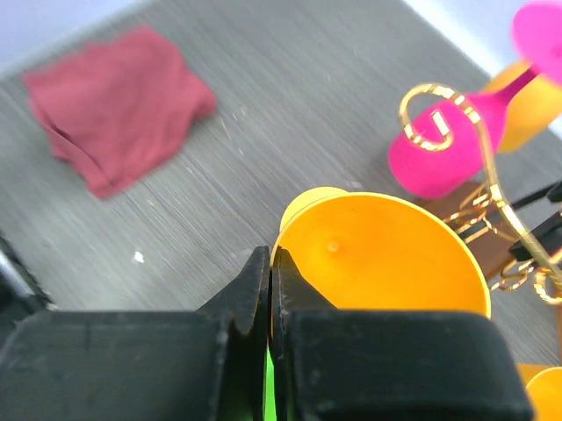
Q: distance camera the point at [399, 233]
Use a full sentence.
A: In this image, the depth of the point at [399, 233] is roughly 14.9 cm.
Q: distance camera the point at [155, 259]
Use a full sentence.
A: In this image, the depth of the point at [155, 259] is roughly 41.0 cm.
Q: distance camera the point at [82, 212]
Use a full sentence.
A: In this image, the depth of the point at [82, 212] is roughly 41.6 cm.
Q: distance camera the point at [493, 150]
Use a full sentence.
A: In this image, the depth of the point at [493, 150] is roughly 29.8 cm.
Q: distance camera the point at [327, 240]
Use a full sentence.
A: In this image, the depth of the point at [327, 240] is roughly 16.7 cm.
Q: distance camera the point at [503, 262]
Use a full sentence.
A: In this image, the depth of the point at [503, 262] is roughly 44.9 cm.
